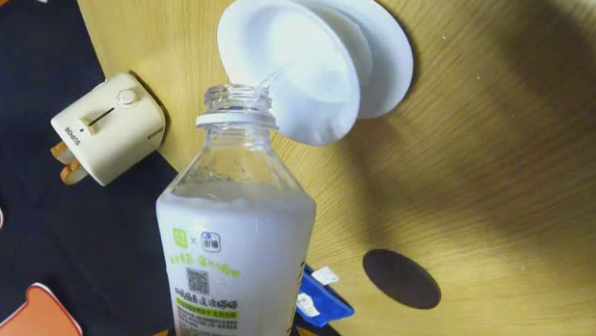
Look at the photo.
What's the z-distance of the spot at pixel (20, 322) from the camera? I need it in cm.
30.0

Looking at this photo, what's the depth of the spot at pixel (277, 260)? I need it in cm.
9.1

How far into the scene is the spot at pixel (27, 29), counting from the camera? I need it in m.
0.450

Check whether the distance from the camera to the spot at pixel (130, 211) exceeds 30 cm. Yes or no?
Yes.

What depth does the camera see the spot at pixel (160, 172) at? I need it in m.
0.537

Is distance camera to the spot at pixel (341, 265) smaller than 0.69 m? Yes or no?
Yes.

